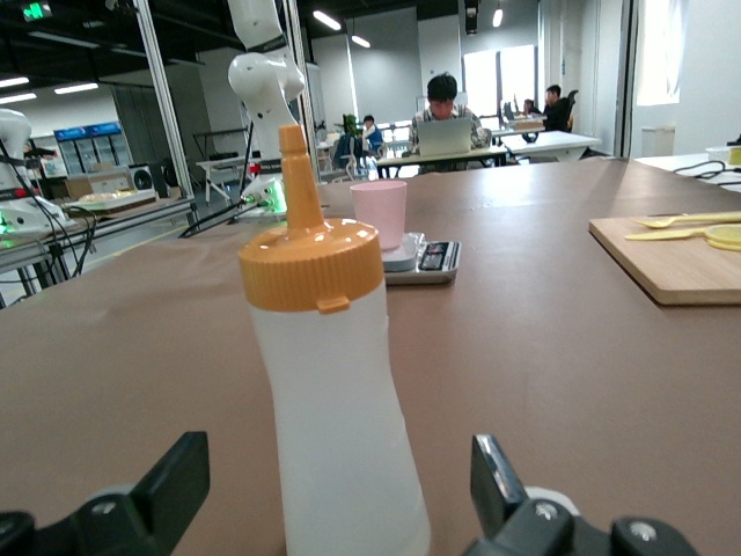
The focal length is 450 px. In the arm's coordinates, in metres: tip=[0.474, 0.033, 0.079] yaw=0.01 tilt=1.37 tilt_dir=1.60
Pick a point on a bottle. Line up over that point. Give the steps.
Bottle: pixel (330, 393)
Going straight down, the gripper lands at: (343, 443)
Gap right in the picture ≈ 0.000 m
Gap up in the picture ≈ -0.009 m (measured in the arm's xy plane; from this camera angle, the point appears above the landing spot)
Picture right, in the arm's axes = (cos(yaw), sin(yaw)) = (cos(0.01), sin(0.01)) = (1.000, 0.010)
Picture up, in the arm's axes = (-sin(yaw), cos(yaw)) = (-0.010, 1.000)
Move = gap right × picture right + gap up × picture up = 0.000 × (1.000, 0.010) + (-0.009) × (-0.010, 1.000) = (0.000, -0.009) m
Target = tip + move = (0.474, 0.033) + (0.000, -0.009) = (0.474, 0.024) m
Distance to move = √(0.000² + (-0.009)²) = 0.009 m
Lined up to begin with (within 0.02 m)? 0.009 < 0.02, so yes
